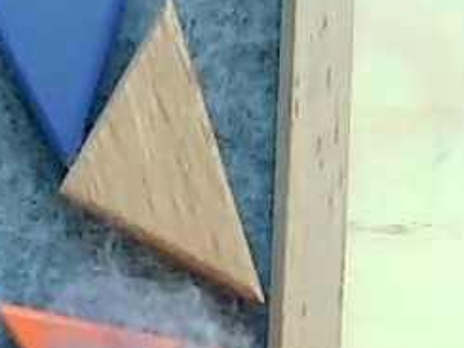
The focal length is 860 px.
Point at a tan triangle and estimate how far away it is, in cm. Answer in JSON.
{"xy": [147, 172], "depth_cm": 12.5}
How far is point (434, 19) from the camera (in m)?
0.139
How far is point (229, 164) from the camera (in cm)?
13.6
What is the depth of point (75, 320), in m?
0.127
